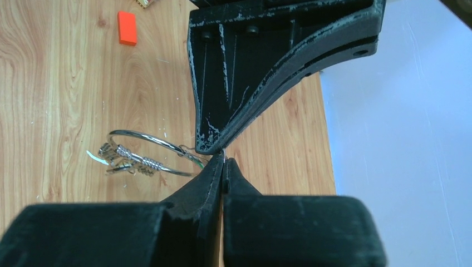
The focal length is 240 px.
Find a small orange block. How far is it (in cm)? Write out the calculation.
Position in the image: (127, 28)
Edge pixels: (118, 29), (136, 27)
Span in pixels = √((136 − 118)² + (29 − 27)²) = 18 px
Physical span ≈ 2.7 cm
Distance from the camera = focal length × physical span ÷ span in pixels = 240 × 2.7 ÷ 18 = 36.0 cm
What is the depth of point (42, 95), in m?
0.307
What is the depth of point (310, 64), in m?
0.131
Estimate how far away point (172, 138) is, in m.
0.405
